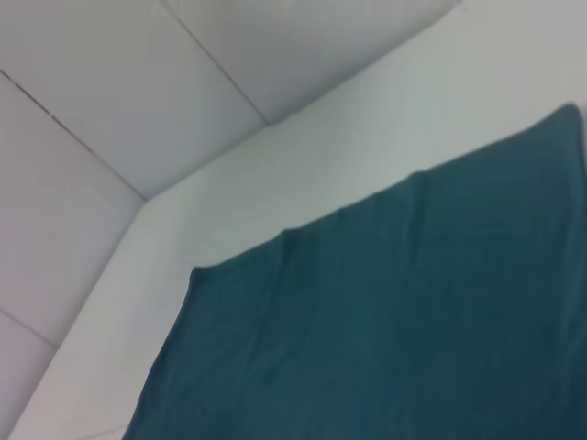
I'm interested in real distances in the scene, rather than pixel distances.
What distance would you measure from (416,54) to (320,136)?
0.589ft

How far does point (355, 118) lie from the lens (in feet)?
2.609

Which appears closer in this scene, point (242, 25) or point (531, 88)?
point (531, 88)

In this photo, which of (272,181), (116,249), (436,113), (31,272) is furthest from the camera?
(116,249)

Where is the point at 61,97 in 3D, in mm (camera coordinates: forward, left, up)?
(1101, 466, 244)

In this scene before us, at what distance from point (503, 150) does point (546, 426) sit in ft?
0.904

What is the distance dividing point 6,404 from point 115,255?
350mm

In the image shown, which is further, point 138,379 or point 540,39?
point 138,379

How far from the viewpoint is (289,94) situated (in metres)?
0.978

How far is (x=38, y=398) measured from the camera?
0.916 meters

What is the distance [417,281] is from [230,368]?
23.1 centimetres

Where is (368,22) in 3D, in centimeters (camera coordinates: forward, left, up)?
(85.8, -10.6, 30.7)

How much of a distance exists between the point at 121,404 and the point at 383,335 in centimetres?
40.4

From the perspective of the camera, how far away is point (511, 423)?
0.343 meters

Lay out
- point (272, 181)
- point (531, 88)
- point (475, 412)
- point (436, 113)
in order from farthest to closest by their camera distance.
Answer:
point (272, 181)
point (436, 113)
point (531, 88)
point (475, 412)

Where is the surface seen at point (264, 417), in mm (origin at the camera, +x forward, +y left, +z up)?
(503, 31, -176)

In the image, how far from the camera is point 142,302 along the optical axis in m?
0.887

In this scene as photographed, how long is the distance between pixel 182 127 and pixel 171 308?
0.424 metres

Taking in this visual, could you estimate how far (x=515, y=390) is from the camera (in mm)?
356

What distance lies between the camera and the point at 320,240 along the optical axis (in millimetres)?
638

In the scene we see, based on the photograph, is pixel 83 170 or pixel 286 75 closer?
pixel 286 75

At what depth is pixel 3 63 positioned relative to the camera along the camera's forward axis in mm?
1074

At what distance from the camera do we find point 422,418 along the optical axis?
38.9 cm
